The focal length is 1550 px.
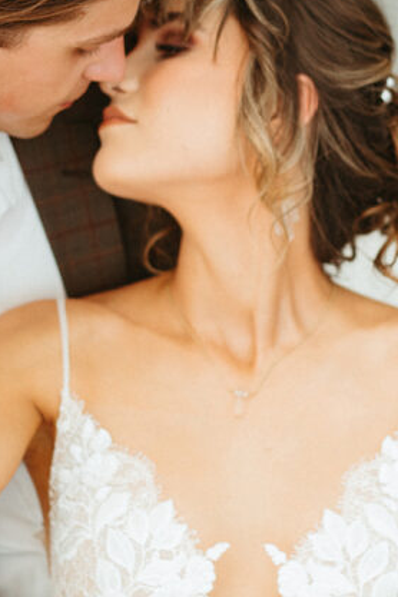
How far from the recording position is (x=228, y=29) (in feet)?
5.28

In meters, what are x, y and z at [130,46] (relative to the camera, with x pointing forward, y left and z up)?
(1.67, 0.07, 0.27)

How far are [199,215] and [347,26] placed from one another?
261 mm

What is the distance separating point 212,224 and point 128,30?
23 cm

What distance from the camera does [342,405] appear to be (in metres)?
1.65

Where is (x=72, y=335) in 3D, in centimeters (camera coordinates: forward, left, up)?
(168, 14, -4)

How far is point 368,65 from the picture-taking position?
5.48 ft

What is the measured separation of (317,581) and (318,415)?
0.17 m

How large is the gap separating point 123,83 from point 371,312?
37cm

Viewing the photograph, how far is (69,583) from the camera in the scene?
1.63 m

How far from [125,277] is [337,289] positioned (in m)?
0.26

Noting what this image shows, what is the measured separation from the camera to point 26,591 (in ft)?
6.13

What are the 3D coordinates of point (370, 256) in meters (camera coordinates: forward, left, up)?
(2.49, -0.27, 0.07)

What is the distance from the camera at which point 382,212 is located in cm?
177

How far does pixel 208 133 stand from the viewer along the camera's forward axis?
1572mm

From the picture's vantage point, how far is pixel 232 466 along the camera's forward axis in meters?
1.63

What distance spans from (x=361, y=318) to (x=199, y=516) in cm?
28

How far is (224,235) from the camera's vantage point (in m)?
1.65
